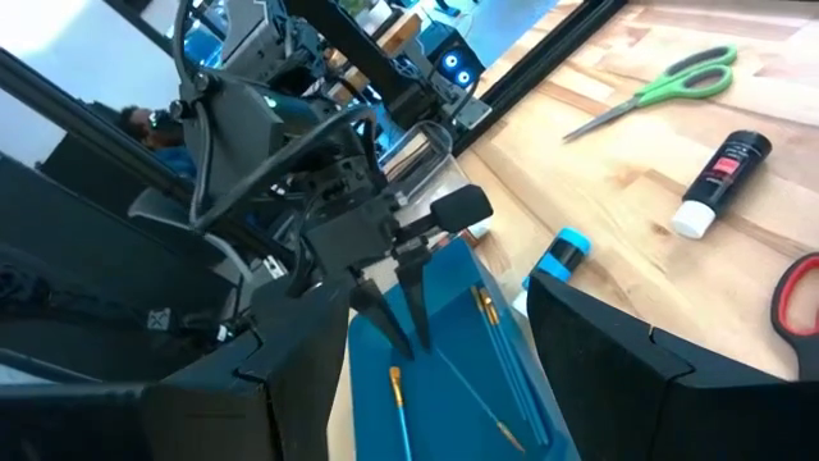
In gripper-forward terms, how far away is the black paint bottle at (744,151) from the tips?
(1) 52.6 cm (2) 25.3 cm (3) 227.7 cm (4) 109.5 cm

2

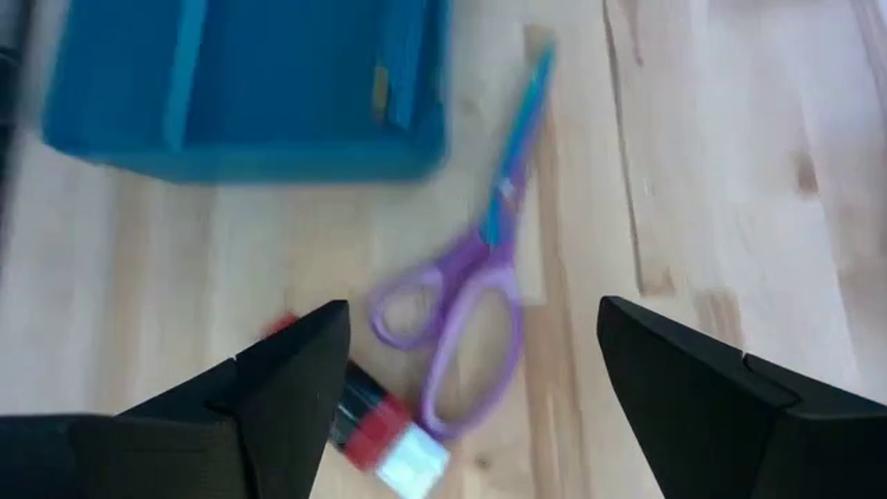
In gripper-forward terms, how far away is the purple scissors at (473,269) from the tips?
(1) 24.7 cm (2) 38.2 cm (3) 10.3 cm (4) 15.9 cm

3

